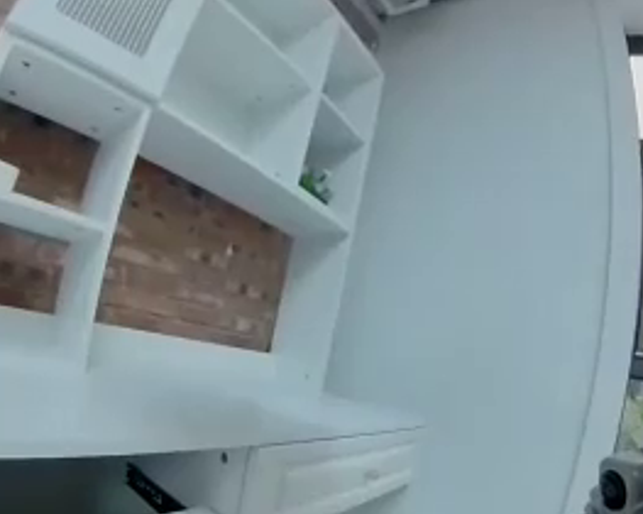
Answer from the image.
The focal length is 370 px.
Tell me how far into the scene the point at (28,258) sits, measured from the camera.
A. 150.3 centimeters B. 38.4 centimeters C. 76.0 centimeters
C
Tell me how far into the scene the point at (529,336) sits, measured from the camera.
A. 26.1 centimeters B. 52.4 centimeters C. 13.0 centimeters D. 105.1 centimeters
D
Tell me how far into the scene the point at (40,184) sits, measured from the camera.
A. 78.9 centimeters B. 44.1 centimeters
A
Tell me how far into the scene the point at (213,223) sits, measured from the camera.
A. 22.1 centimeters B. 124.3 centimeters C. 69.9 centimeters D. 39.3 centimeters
B
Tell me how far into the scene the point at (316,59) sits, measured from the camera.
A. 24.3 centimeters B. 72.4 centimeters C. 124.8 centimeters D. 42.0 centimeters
C
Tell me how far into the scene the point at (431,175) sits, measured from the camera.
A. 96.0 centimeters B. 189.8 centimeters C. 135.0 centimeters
C
